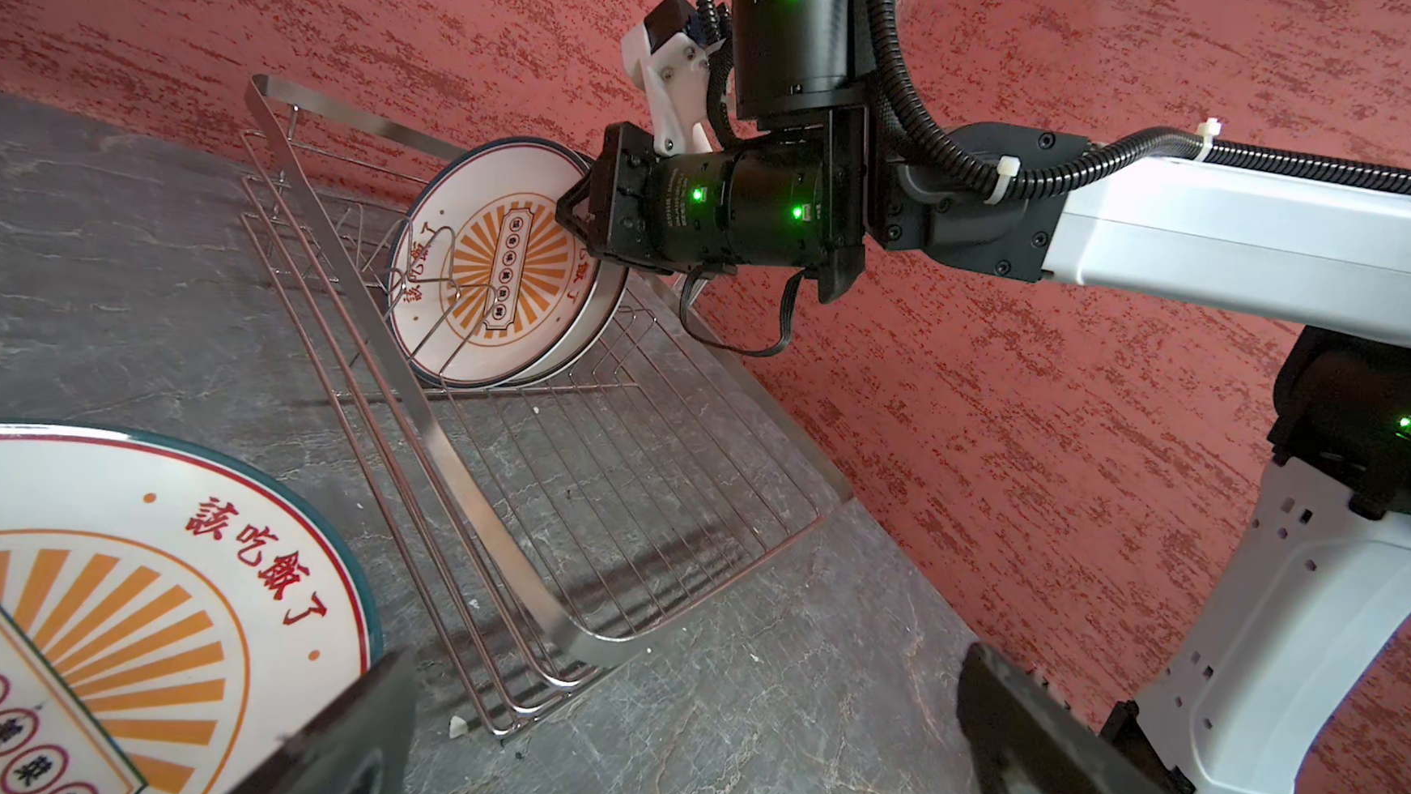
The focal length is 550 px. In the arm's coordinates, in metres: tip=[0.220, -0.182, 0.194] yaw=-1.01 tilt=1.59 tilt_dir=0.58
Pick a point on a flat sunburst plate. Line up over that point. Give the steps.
Flat sunburst plate: at (83, 555)
Going straight down, the gripper lands: below the picture
Gap right in the picture ≈ -0.149 m
Gap up in the picture ≈ 0.091 m
Picture right, in the arm's axes = (cos(yaw), sin(yaw)) = (cos(-1.01), sin(-1.01)) = (0.532, -0.847)
Picture up, in the arm's axes = (-sin(yaw), cos(yaw)) = (0.847, 0.532)
Move = gap right × picture right + gap up × picture up = -0.149 × (0.532, -0.847) + 0.091 × (0.847, 0.532) = (-0.002, 0.175) m
Target = tip + move = (0.220, -0.182) + (-0.002, 0.175) = (0.218, -0.007) m
Length of the move = √((-0.002)² + 0.175²) = 0.175 m
Already lined up (within 0.02 m)? 0.175 ≥ 0.02, so no
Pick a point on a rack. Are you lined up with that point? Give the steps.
Rack: at (453, 471)
Going straight down, the gripper lands: below the picture
Gap right in the picture ≈ -0.051 m
Gap up in the picture ≈ 0.112 m
Picture right, in the arm's axes = (cos(yaw), sin(yaw)) = (cos(-1.01), sin(-1.01)) = (0.532, -0.847)
Picture up, in the arm's axes = (-sin(yaw), cos(yaw)) = (0.847, 0.532)
Move = gap right × picture right + gap up × picture up = -0.051 × (0.532, -0.847) + 0.112 × (0.847, 0.532) = (0.068, 0.103) m
Target = tip + move = (0.220, -0.182) + (0.068, 0.103) = (0.288, -0.079) m
Length of the move = √(0.068² + 0.103²) = 0.123 m
Lined up (within 0.02 m)? 0.123 ≥ 0.02, so no
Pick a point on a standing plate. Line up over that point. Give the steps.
Standing plate: at (496, 276)
Going straight down, the gripper lands: below the picture
Gap right in the picture ≈ -0.095 m
Gap up in the picture ≈ 0.316 m
Picture right, in the arm's axes = (cos(yaw), sin(yaw)) = (cos(-1.01), sin(-1.01)) = (0.532, -0.847)
Picture up, in the arm's axes = (-sin(yaw), cos(yaw)) = (0.847, 0.532)
Move = gap right × picture right + gap up × picture up = -0.095 × (0.532, -0.847) + 0.316 × (0.847, 0.532) = (0.217, 0.249) m
Target = tip + move = (0.220, -0.182) + (0.217, 0.249) = (0.437, 0.067) m
Length of the move = √(0.217² + 0.249²) = 0.330 m
Already lined up (within 0.02 m)? 0.330 ≥ 0.02, so no
